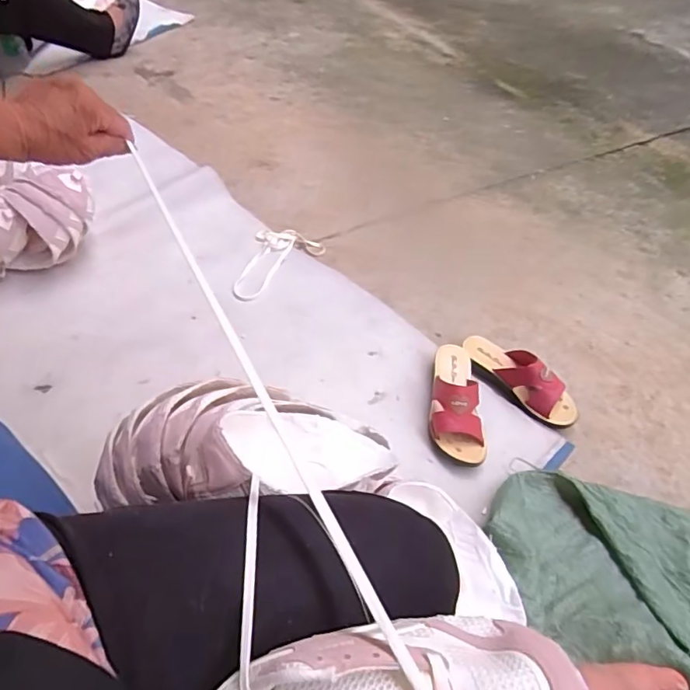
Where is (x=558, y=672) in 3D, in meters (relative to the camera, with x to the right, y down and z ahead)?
(0.122, 0.188, 0.297)

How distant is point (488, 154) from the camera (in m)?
1.488

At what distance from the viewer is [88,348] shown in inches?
36.25

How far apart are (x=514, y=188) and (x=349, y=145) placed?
481 millimetres

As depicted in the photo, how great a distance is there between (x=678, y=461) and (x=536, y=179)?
861 millimetres

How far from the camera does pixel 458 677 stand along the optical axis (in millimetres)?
289

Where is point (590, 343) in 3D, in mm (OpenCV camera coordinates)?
(481, -4, 1017)

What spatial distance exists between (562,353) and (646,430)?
19.0 centimetres

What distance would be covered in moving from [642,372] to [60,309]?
112.1 cm

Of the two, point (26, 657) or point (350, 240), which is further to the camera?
point (350, 240)

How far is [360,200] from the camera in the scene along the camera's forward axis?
1.303 meters

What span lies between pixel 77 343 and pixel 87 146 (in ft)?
1.848

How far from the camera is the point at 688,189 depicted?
145.0cm

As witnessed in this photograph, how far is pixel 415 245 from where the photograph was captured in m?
1.202

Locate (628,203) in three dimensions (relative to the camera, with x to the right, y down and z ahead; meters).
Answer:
(0.752, -0.374, 1.375)

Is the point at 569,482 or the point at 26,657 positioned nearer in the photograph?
the point at 26,657

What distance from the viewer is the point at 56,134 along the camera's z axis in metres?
0.418

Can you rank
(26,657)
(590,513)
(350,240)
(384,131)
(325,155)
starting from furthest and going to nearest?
(384,131)
(325,155)
(350,240)
(590,513)
(26,657)

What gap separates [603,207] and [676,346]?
48.1cm

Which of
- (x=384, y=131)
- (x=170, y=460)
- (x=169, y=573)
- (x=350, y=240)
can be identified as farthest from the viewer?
(x=384, y=131)

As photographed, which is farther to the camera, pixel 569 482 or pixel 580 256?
pixel 580 256

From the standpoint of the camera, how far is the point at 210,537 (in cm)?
35.1

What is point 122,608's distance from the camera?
0.309 meters
